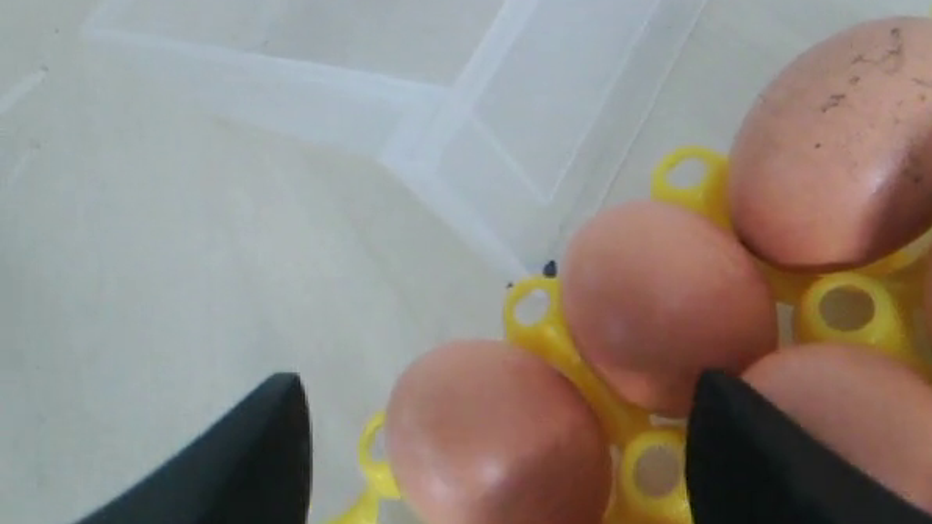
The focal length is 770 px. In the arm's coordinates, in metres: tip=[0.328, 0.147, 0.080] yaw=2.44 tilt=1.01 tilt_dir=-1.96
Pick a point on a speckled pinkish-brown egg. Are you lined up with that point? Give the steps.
Speckled pinkish-brown egg: at (498, 448)
Spot straight below the gripper: (581, 486)
Gap right in the picture ≈ -0.013 m
Gap up in the picture ≈ 0.006 m
Picture right, in the arm's axes = (cos(yaw), sin(yaw)) = (cos(2.44), sin(2.44)) = (-0.764, 0.645)
Picture up, in the arm's axes = (-sin(yaw), cos(yaw)) = (-0.645, -0.764)
Move = gap right × picture right + gap up × picture up = -0.013 × (-0.764, 0.645) + 0.006 × (-0.645, -0.764) = (0.006, -0.013) m
Target = tip + move = (0.328, 0.147) + (0.006, -0.013) = (0.334, 0.134) m
Distance to move = √(0.006² + (-0.013)²) = 0.014 m
Lined up (within 0.02 m)? 0.014 < 0.02, so yes
